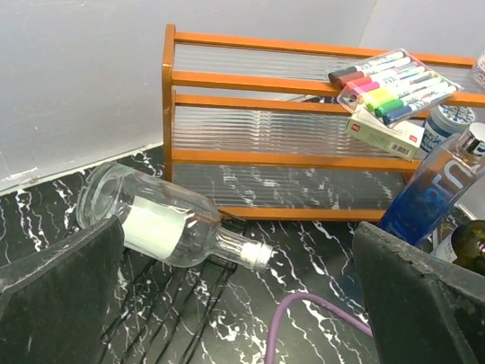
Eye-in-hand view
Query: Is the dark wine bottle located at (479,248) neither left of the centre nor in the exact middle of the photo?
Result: Yes
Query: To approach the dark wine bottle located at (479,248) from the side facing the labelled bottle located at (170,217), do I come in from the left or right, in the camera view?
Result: Left
